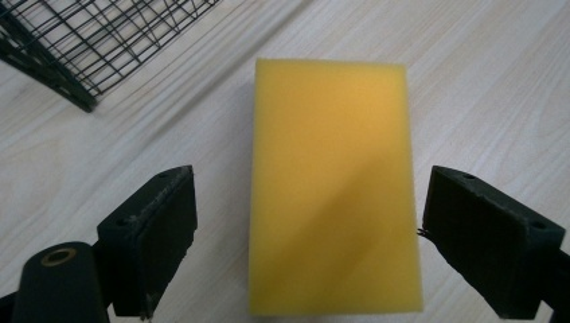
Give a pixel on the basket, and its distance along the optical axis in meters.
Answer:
(53, 74), 0.117 meters

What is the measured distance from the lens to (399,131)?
129 mm

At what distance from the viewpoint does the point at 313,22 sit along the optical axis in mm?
168

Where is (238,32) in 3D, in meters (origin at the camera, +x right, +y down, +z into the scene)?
(-0.026, -0.073, 0.165)

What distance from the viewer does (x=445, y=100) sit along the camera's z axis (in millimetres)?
165

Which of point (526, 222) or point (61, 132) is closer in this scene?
point (526, 222)

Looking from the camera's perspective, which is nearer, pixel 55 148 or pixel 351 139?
pixel 351 139

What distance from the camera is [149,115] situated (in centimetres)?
15.5

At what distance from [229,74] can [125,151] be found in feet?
0.223

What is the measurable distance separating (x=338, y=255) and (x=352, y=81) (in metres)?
0.075

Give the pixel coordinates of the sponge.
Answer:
(332, 182)

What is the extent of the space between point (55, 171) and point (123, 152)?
34 mm

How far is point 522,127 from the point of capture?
0.165 m

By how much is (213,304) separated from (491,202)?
4.99 inches

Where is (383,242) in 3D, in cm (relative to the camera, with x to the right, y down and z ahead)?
(4.0, 3.3, 11.9)

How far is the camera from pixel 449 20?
0.173 meters

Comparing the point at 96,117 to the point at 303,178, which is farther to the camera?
the point at 96,117

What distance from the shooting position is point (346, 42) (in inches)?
6.59

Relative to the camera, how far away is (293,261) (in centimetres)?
11.5
